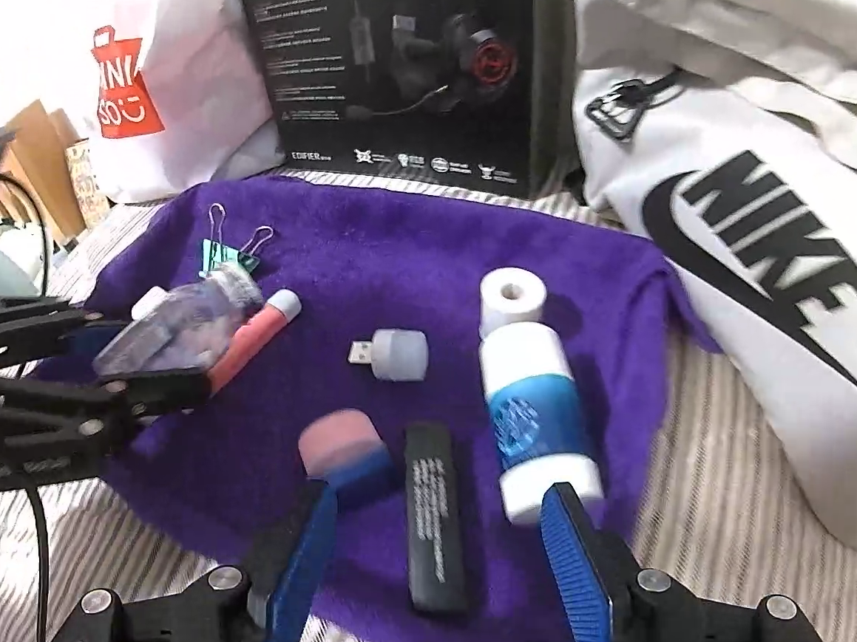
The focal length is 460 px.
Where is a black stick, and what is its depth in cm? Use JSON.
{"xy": [435, 523], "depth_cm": 16.4}
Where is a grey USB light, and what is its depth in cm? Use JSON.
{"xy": [394, 353], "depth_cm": 19.9}
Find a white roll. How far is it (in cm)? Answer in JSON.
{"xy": [509, 301], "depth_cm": 19.8}
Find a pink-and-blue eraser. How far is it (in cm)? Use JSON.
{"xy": [346, 453], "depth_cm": 17.4}
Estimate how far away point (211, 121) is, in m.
0.285
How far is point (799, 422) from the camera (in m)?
0.150
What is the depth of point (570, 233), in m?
0.219
